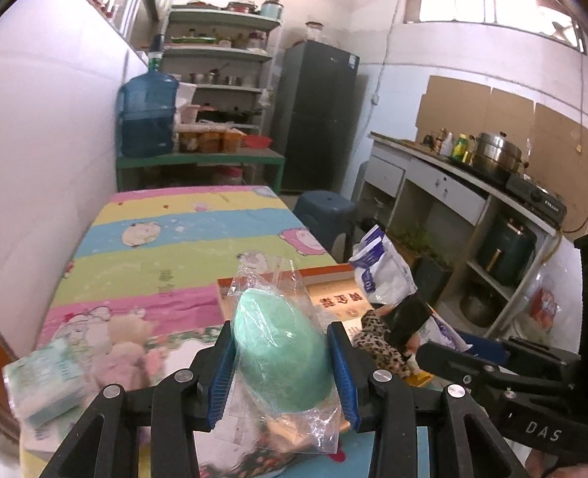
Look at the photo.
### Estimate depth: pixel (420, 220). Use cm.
approx. 147.7 cm

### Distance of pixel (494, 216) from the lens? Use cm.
approx. 90.4 cm

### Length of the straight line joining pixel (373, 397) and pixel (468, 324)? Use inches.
approx. 52.2 in

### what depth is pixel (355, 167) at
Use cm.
approx. 243.5 cm

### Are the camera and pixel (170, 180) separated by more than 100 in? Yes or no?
no

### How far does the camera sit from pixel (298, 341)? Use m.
approx. 0.096 m

